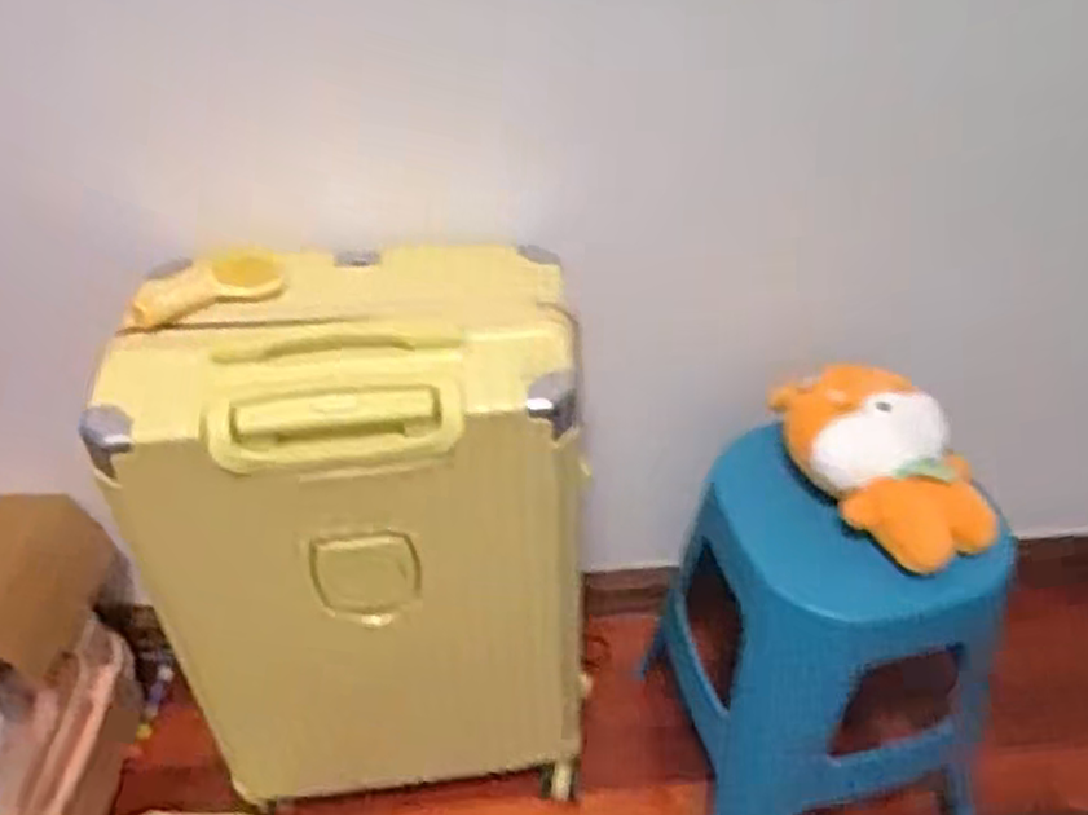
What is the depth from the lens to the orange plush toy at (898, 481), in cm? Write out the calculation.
Edge pixels: (826, 366), (934, 573)
Real size across the line of sight ~ 24.2 cm
Size in the image = sqrt((934 - 826)**2 + (573 - 366)**2) = 233 px
Focal length ~ 970 px
Distance from the camera = focal length * real size / size in the image = 970 * 24.2 / 233 = 100.7 cm
